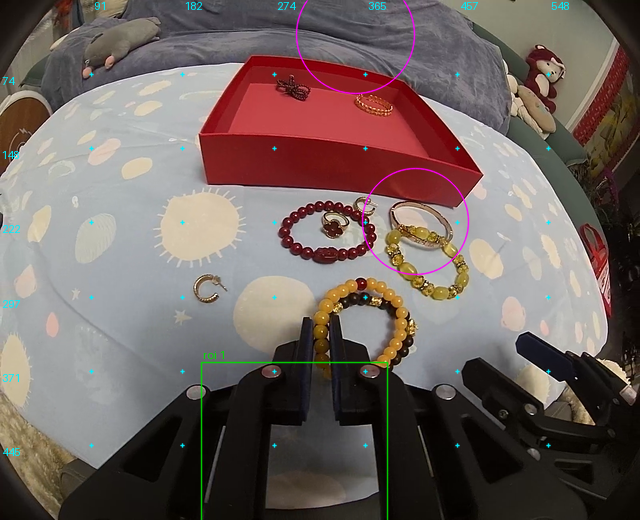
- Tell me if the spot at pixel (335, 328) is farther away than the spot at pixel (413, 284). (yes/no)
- no
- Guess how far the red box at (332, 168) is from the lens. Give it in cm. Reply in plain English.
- 17.5 centimeters or so.
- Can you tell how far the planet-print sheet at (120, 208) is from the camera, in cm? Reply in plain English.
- Estimated at 14.9 centimeters.
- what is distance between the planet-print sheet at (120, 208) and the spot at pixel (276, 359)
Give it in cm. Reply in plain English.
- It comes to 17.8 centimeters.
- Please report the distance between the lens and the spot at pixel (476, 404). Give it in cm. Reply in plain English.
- Looks like 12.8 centimeters.
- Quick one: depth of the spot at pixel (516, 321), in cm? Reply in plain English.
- Roughly 17.1 centimeters.
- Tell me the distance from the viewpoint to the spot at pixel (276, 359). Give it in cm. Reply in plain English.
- Somewhere near 8.7 centimeters.
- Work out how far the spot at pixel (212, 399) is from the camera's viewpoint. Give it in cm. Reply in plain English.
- Depth: 6.8 centimeters.
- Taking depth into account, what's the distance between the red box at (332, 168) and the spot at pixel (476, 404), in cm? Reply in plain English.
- roughly 20.7 centimeters
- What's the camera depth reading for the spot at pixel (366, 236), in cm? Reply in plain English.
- Depth: 18.0 centimeters.
